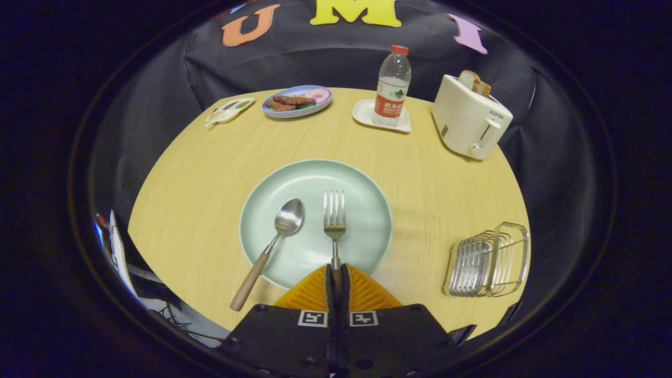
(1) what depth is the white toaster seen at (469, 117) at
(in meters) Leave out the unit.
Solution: 0.217
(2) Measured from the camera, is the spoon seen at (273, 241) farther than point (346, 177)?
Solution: no
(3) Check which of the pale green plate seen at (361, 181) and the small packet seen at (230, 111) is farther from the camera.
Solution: small packet
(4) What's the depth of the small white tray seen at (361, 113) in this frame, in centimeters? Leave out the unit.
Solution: 38.1
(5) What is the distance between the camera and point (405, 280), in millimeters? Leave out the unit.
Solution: 179
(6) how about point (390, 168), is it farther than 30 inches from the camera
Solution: no
